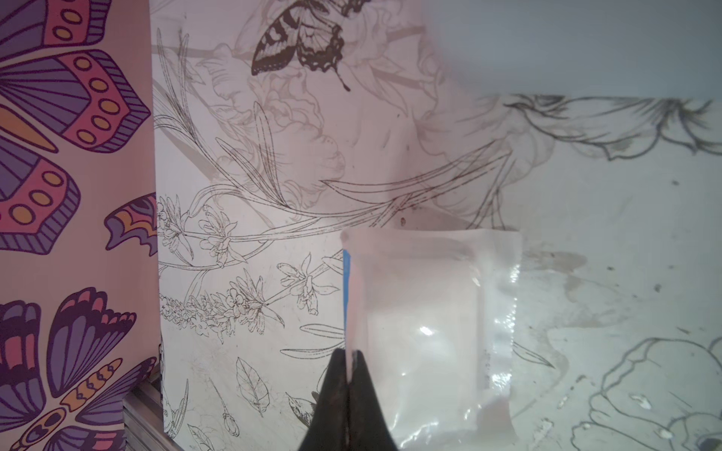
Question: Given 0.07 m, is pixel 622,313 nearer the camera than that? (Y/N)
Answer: N

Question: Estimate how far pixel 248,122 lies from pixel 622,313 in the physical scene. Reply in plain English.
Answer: 0.209 m

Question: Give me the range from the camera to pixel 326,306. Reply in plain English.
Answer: Close to 0.163 m.

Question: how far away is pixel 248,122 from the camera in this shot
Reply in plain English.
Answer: It's about 0.164 m away.

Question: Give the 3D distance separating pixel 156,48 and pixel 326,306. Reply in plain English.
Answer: That's roughly 0.216 m.

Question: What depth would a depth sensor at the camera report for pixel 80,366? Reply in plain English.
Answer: About 0.269 m.

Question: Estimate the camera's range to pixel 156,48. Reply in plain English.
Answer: Pixel 156,48 sits about 0.187 m away.

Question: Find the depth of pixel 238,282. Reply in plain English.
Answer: Maybe 0.195 m.

